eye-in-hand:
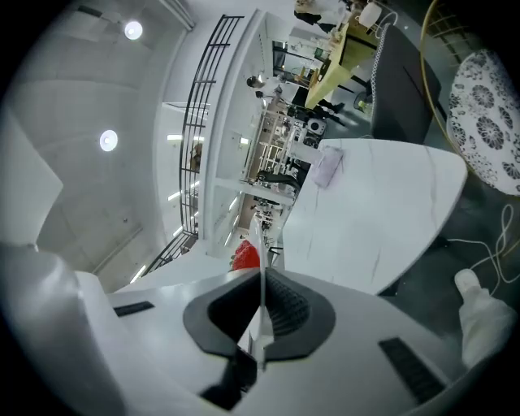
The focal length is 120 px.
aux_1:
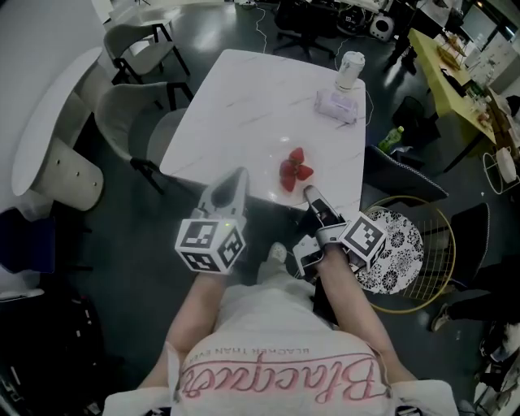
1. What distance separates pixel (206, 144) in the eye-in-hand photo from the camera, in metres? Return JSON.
{"value_m": 2.75}
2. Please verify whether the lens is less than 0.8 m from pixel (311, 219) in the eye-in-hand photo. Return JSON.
{"value": true}
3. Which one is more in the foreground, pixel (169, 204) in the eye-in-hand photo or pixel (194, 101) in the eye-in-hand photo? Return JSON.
{"value": "pixel (194, 101) in the eye-in-hand photo"}
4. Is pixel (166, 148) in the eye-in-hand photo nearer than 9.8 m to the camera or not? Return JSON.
{"value": true}
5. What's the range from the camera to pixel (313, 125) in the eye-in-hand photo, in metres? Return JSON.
{"value_m": 2.31}
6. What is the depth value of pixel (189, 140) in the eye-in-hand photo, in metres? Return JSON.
{"value_m": 3.13}
